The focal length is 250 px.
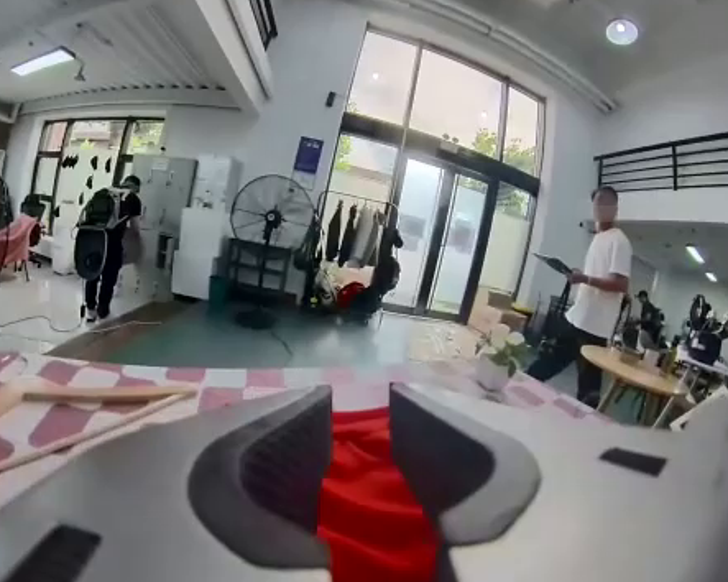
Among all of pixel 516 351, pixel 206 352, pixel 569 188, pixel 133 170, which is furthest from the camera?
pixel 569 188

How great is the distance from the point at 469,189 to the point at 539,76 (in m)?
2.72

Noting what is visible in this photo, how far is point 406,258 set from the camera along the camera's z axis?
364.7 centimetres

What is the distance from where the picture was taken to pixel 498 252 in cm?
387.8

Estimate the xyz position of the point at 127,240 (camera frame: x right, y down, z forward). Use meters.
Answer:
(-2.815, -0.531, 2.221)

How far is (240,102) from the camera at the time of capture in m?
2.24

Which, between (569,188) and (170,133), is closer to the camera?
(170,133)

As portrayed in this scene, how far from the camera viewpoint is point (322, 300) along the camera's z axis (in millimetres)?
2966

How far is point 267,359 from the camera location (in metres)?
1.77

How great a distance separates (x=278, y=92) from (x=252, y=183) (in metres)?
1.61

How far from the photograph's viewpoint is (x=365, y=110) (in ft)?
9.80

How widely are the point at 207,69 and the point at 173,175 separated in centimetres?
129.8

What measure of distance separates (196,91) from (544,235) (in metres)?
5.71

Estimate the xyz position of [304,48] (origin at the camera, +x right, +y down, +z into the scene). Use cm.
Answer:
(-79.9, -328.4, 241.2)

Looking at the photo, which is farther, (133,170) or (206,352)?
(133,170)

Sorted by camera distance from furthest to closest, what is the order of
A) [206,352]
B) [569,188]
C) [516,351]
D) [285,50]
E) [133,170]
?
[569,188], [285,50], [133,170], [206,352], [516,351]

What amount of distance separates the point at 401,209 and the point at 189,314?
2.98 m

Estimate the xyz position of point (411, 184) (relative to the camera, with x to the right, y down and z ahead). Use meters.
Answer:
(0.710, -1.552, 3.406)

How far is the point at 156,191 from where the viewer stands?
219.2 centimetres

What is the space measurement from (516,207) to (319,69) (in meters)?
3.80

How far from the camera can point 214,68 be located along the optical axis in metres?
1.55

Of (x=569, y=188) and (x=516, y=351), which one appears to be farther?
(x=569, y=188)

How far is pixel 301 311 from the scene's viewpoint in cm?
297.0
